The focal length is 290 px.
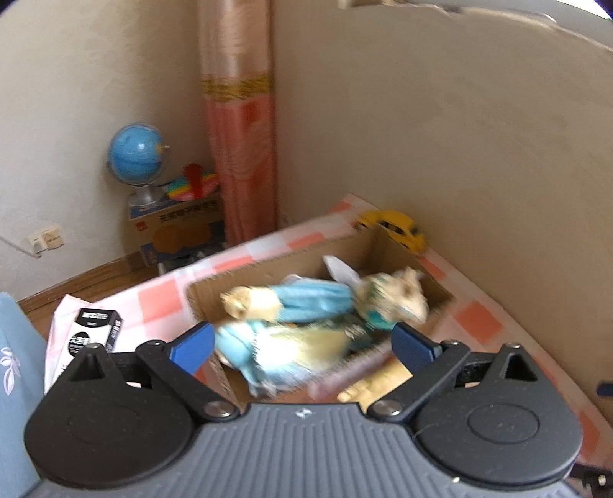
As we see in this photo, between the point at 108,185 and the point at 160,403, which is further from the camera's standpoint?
the point at 108,185

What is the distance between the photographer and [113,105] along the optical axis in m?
0.764

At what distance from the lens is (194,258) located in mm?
1039

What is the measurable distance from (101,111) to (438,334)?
3.857 ft

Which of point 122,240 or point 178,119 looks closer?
point 178,119

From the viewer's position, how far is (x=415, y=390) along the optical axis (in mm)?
66

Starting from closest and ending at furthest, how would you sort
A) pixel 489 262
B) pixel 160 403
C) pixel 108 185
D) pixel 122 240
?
pixel 160 403 < pixel 489 262 < pixel 108 185 < pixel 122 240

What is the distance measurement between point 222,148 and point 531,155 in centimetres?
73.4

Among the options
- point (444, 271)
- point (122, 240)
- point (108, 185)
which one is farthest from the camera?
point (122, 240)

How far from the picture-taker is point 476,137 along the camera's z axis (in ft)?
0.965

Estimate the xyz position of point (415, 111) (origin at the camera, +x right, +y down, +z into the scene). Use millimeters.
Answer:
(166, -217, 360)

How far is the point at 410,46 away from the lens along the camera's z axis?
0.310m

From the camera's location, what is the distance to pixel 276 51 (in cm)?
60.8

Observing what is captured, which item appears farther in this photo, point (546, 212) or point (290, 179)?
point (290, 179)

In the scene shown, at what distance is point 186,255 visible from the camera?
101.8cm

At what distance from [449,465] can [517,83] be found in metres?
0.365

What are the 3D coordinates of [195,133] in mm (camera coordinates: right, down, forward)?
(-429, -495, 1012)

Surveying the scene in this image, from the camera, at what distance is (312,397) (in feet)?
0.700

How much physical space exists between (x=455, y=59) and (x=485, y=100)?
6.8 centimetres

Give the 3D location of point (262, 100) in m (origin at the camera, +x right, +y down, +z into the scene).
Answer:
(-0.111, -0.424, 0.686)

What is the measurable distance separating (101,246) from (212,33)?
3.183 feet

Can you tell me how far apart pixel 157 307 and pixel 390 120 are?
0.442 m

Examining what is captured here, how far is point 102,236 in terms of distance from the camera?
3.296ft
